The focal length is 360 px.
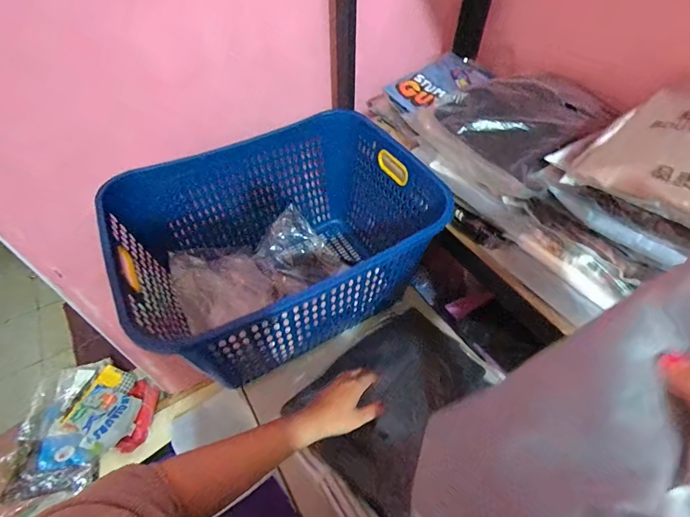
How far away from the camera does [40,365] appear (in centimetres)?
144.7

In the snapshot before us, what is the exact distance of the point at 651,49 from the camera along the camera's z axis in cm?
71.9

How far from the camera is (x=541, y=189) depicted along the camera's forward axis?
0.580m

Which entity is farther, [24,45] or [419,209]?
[419,209]

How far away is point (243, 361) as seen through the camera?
602mm

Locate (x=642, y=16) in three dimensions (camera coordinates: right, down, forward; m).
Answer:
(0.582, -0.474, 0.707)

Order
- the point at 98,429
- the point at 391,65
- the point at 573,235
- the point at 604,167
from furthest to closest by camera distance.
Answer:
1. the point at 98,429
2. the point at 391,65
3. the point at 573,235
4. the point at 604,167

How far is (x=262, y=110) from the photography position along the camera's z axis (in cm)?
99.9

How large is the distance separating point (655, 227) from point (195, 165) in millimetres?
780

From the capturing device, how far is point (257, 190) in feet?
2.796

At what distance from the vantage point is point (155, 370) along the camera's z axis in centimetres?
126.3

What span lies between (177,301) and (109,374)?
0.836m

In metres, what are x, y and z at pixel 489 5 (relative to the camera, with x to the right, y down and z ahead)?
(0.338, -0.594, 0.847)

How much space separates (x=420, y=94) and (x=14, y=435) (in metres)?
1.597

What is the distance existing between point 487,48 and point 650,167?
0.614 metres

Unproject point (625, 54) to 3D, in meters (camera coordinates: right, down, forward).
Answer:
(0.585, -0.424, 0.753)

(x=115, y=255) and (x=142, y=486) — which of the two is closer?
(x=142, y=486)

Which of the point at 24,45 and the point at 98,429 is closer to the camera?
the point at 24,45

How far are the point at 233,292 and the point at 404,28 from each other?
763 mm

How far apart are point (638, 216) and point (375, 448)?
53.3 centimetres

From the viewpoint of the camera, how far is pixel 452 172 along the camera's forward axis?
0.724 m

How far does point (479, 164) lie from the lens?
0.673m

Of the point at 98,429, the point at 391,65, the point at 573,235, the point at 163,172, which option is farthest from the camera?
the point at 98,429
